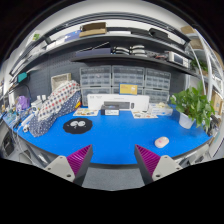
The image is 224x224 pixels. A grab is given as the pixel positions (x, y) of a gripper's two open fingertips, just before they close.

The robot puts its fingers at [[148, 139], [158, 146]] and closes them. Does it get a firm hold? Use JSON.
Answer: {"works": false, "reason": "finger_hits_object"}

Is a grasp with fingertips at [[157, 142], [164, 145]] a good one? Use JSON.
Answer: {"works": false, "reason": "too_narrow"}

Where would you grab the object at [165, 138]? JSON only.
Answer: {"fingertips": [[156, 138], [167, 147]]}

